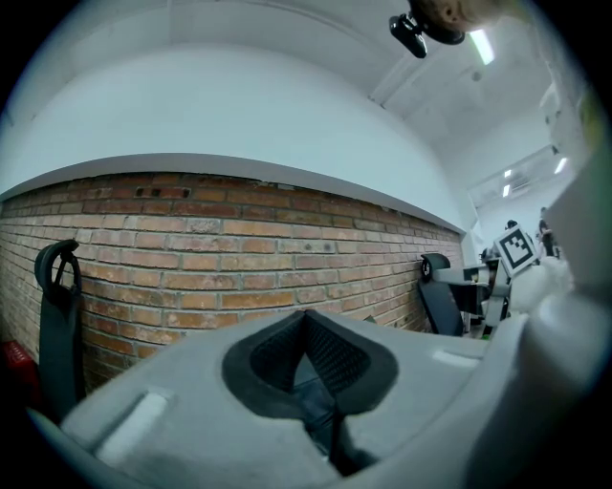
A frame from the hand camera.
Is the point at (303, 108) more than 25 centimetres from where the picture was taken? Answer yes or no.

Yes.

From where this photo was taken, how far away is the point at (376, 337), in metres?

0.065 metres.

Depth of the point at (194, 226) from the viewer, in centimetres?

39.3 centimetres.

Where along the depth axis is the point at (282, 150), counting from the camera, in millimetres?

423 millimetres.

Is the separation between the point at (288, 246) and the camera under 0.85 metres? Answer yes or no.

Yes.

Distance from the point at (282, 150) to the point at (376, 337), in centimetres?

51.4 centimetres.

